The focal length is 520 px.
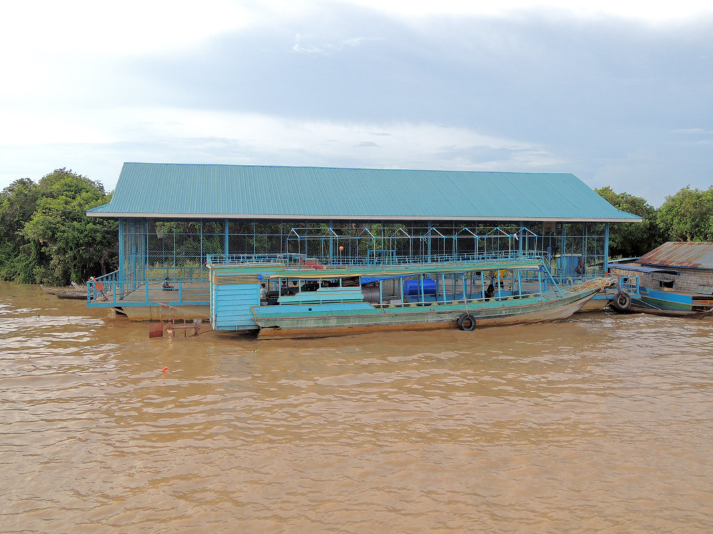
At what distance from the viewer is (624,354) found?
17258 mm

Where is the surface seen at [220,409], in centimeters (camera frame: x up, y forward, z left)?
(-329, 1197, 313)

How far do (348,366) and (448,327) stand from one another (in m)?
6.62

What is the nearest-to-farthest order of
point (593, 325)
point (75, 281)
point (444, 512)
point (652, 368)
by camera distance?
point (444, 512) → point (652, 368) → point (593, 325) → point (75, 281)

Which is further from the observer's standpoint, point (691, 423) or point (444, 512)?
point (691, 423)

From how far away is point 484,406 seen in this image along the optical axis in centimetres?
1228

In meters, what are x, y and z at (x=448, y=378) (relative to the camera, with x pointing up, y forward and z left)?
(-3.09, 14.54, -2.56)

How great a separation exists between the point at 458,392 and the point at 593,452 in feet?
12.5

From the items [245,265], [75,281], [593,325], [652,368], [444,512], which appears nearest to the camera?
[444,512]

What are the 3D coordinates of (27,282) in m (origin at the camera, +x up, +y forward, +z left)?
(-1.11, 36.47, 23.34)

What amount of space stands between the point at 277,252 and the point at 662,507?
21415mm

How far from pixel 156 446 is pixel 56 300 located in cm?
2294

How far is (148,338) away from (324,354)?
6.93 metres

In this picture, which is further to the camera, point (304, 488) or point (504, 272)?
point (504, 272)

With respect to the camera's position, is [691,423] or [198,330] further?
[198,330]

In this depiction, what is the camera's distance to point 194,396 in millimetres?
12758

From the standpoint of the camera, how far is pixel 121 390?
519 inches

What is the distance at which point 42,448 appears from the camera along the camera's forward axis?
9927 mm

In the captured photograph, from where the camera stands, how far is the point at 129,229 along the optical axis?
2398 cm

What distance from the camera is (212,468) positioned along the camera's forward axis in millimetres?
9231

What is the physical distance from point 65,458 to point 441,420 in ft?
24.6

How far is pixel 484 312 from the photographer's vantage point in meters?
21.2

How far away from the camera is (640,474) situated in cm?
923
